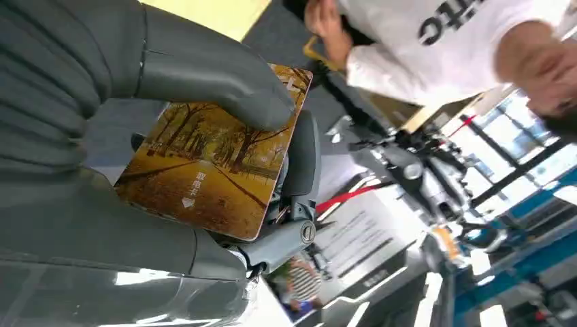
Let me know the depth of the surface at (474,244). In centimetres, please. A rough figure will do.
The depth is 173 centimetres.
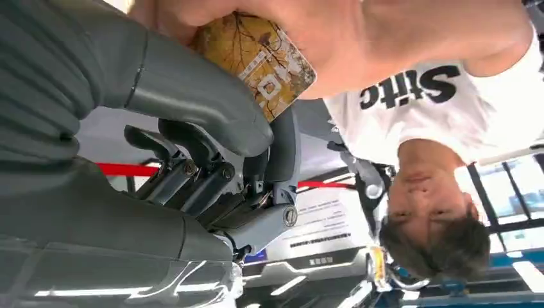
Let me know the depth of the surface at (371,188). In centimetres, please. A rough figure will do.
The depth is 162 centimetres.
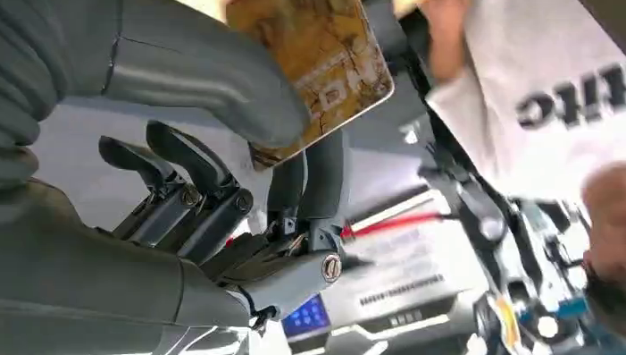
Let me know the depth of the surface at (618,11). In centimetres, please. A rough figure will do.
The depth is 18 centimetres.
